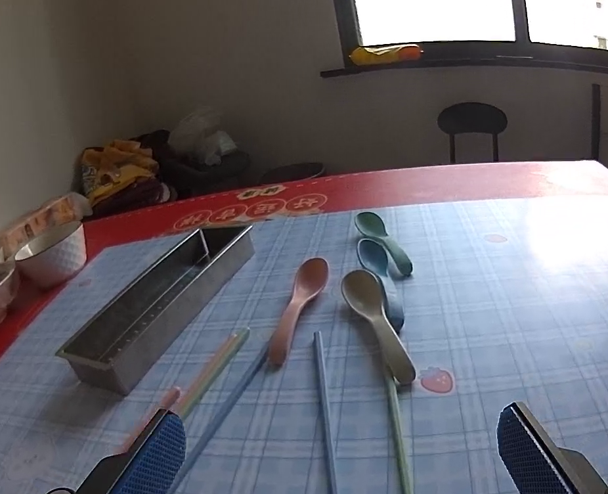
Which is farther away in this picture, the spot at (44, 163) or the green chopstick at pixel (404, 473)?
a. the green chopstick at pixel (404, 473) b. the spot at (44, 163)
b. the spot at (44, 163)
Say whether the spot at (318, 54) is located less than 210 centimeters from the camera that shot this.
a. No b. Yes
b. Yes
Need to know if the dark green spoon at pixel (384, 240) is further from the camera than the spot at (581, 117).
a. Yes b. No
b. No
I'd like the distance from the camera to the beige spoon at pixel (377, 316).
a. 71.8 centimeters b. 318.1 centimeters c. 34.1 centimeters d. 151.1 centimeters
c. 34.1 centimeters
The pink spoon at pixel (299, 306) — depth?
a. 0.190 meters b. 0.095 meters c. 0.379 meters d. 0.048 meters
c. 0.379 meters
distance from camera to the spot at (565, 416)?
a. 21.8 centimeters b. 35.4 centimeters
a. 21.8 centimeters
